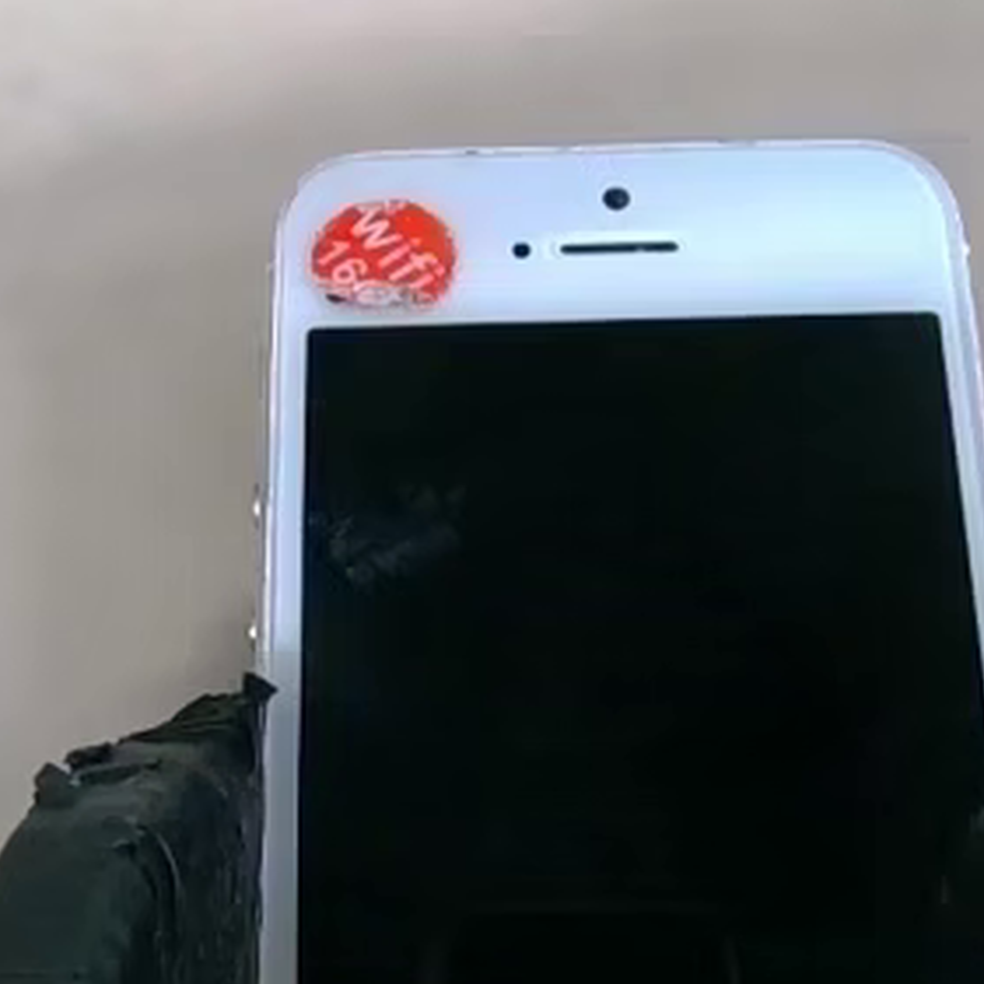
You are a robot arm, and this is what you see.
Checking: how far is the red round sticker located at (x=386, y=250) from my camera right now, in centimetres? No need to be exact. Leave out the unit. 11
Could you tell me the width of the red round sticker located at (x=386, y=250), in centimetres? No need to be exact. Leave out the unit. 1
